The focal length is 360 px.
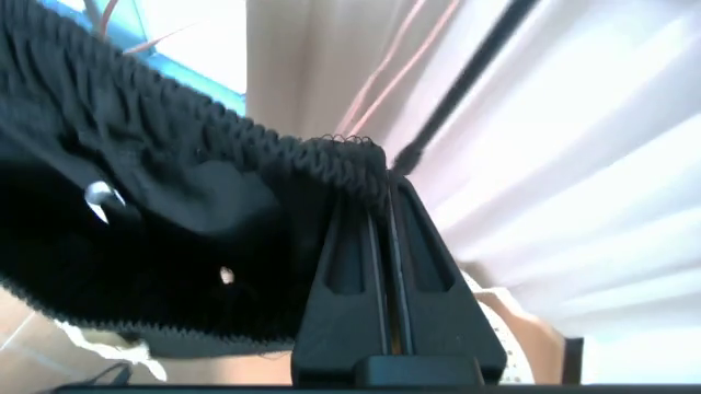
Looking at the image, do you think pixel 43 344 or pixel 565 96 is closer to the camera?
pixel 565 96

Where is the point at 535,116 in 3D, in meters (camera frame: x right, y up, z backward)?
(0.347, 0.149, -0.671)

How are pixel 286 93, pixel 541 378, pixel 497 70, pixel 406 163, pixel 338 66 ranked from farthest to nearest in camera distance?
pixel 541 378 > pixel 286 93 > pixel 338 66 > pixel 497 70 > pixel 406 163

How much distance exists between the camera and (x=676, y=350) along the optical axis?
3.298 ft

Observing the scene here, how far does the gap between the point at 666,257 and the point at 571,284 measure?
0.30 metres

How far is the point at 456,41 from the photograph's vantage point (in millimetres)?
611

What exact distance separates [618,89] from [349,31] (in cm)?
47.2

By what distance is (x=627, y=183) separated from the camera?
69.9 centimetres

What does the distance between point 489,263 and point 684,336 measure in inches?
21.36

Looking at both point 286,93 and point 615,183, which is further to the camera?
point 286,93

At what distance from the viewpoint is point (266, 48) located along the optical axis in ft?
2.66

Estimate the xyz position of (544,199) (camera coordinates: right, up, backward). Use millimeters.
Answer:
(454, -10, -833)

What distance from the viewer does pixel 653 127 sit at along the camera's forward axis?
0.59 meters

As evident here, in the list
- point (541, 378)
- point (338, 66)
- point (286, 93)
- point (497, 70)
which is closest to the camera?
point (497, 70)

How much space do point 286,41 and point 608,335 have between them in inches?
54.68

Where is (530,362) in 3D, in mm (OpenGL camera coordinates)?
(660, -614, -1300)

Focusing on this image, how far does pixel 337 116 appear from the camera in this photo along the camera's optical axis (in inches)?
36.60

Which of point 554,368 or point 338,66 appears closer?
point 338,66

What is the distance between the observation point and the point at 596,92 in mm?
591

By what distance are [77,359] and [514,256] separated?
1299 millimetres

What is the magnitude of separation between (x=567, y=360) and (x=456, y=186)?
36.25 inches

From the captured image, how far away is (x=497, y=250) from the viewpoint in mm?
1105

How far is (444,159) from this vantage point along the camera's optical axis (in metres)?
0.89
